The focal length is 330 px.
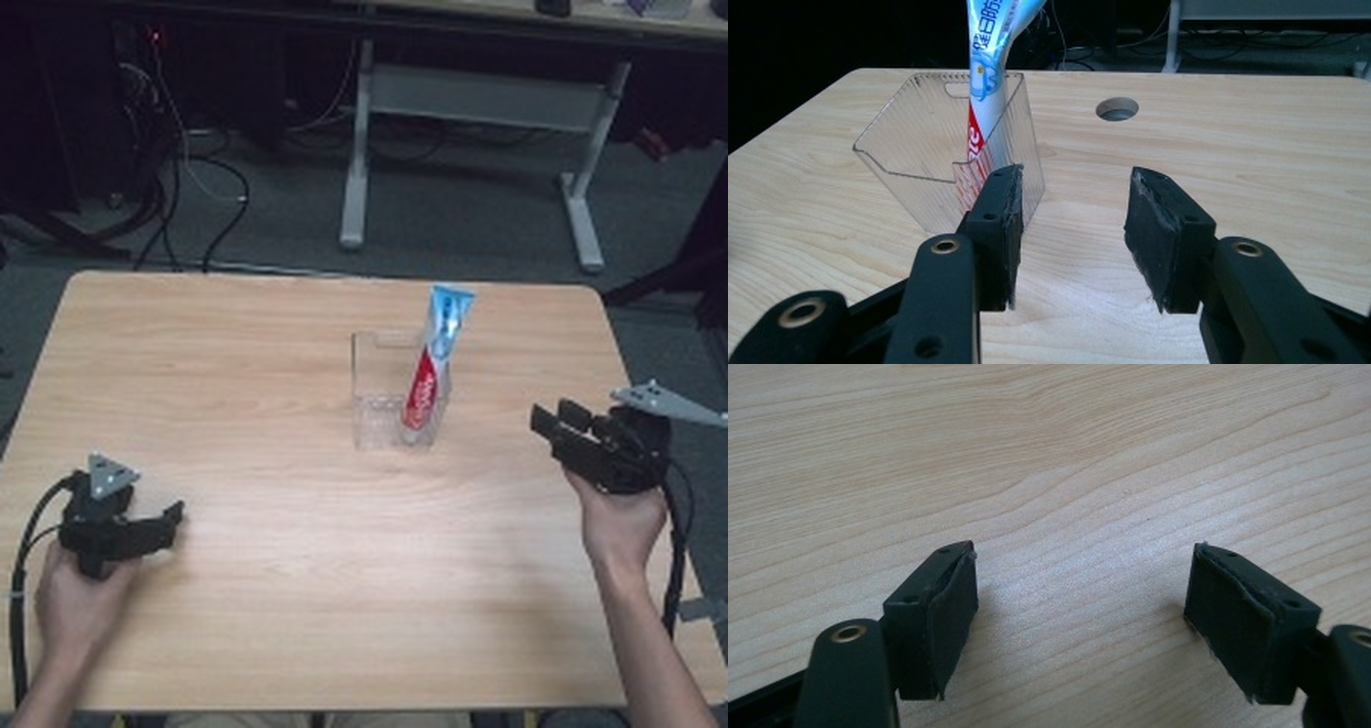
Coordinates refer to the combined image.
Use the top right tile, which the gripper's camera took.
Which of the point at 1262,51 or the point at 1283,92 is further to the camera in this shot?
the point at 1262,51

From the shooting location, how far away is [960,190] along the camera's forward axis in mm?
226

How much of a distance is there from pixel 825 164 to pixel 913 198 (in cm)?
24.8

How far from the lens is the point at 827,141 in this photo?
0.46 meters

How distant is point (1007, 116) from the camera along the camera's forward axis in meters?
0.23

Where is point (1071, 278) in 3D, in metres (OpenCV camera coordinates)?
(0.017, 0.073, 0.249)

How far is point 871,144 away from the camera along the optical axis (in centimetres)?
25.1

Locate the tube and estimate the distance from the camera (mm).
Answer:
(986,84), 207 mm

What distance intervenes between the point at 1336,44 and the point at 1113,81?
166.1 centimetres

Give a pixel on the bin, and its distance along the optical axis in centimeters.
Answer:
(916, 163), 29.5 centimeters

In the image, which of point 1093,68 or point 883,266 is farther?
point 1093,68

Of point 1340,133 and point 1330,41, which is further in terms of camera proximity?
point 1330,41

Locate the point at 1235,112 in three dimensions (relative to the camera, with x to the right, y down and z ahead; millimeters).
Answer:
(195, -72, 344)

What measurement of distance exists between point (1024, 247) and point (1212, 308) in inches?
8.48

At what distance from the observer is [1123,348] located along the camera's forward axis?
0.21 m

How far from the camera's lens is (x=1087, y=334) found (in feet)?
0.72

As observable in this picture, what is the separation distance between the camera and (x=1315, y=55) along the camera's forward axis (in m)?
1.45

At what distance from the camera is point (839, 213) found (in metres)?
0.35

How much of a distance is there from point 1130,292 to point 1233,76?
30.3 cm
